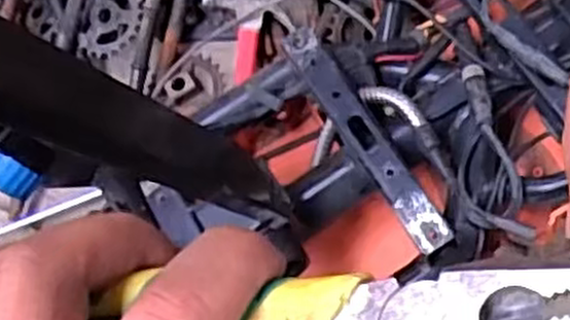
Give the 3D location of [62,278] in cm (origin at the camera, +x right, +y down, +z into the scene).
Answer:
(-5.0, 2.7, 19.1)

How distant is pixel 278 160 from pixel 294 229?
0.11 meters

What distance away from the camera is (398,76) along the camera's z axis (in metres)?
0.57

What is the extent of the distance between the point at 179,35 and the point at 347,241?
1.363ft

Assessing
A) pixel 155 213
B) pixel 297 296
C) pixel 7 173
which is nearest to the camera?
pixel 297 296

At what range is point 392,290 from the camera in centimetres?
18.4

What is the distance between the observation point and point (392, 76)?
572mm

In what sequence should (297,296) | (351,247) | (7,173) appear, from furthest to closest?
1. (351,247)
2. (7,173)
3. (297,296)

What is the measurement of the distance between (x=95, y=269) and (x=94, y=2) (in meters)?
0.78

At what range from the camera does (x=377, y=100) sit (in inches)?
21.55

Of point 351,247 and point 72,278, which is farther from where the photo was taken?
point 351,247

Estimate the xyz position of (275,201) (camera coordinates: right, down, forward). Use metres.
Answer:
(-0.006, 0.026, 0.510)

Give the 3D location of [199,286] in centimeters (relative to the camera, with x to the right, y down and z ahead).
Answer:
(-1.9, 2.8, 18.1)

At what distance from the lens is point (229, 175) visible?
47.0 cm

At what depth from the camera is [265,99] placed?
1.967 feet

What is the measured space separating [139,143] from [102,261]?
191 millimetres

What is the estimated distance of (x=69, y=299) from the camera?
0.19 metres

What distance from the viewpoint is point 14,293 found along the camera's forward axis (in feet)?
0.61

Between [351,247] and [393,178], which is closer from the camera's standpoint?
[393,178]

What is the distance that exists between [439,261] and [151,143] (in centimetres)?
22.5

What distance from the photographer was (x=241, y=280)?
0.19 m

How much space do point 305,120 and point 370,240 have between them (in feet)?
0.41

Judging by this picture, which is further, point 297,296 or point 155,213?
point 155,213
